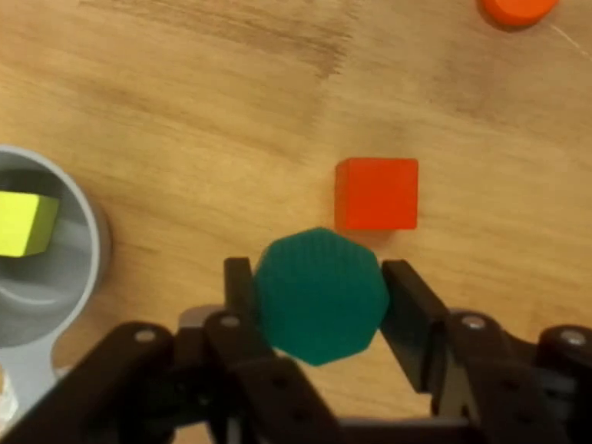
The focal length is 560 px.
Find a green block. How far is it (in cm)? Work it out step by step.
Location: (322, 291)
Edge pixels: (300, 232), (339, 358)
Apparent size = √((339 − 300)² + (358 − 232)²) = 132 px
True size ≈ 3.9 cm
Distance from the camera = focal length × true size ÷ apparent size = 560 × 3.9 ÷ 132 = 16.5 cm
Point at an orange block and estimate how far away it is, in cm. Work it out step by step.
Location: (376, 187)
Edge pixels: (376, 158), (376, 229)
Apparent size = 229 − 158 = 71 px
True size ≈ 3.2 cm
Distance from the camera = focal length × true size ÷ apparent size = 560 × 3.2 ÷ 71 = 25.2 cm
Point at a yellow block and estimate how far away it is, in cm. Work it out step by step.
Location: (11, 217)
Edge pixels: (7, 256), (13, 192)
Apparent size = √((13 − 7)² + (256 − 192)²) = 64 px
True size ≈ 2.9 cm
Distance from the camera = focal length × true size ÷ apparent size = 560 × 2.9 ÷ 64 = 25.4 cm
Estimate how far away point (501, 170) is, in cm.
28.4
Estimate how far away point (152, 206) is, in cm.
28.6
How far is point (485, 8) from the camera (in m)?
0.278
